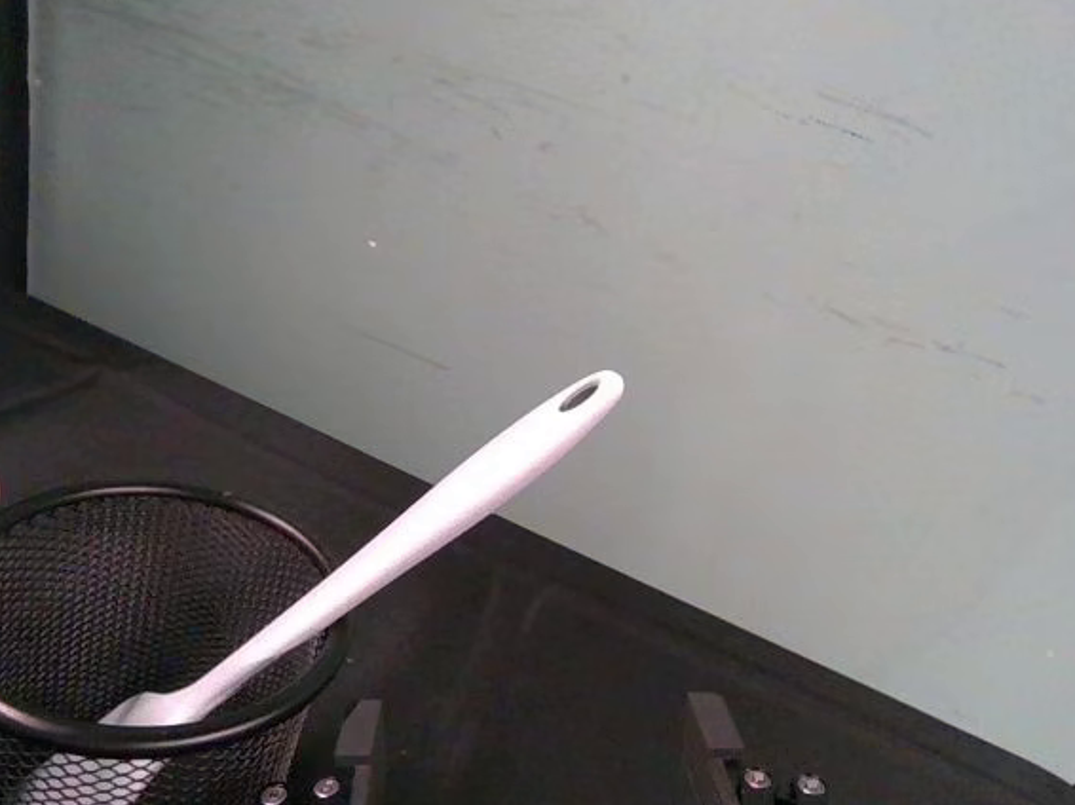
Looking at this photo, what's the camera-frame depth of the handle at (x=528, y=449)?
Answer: Around 6.6 inches.
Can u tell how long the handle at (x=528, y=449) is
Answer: Roughly 5.1 inches.
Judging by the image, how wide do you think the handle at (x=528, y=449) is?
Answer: That'd be about 0.4 inches.
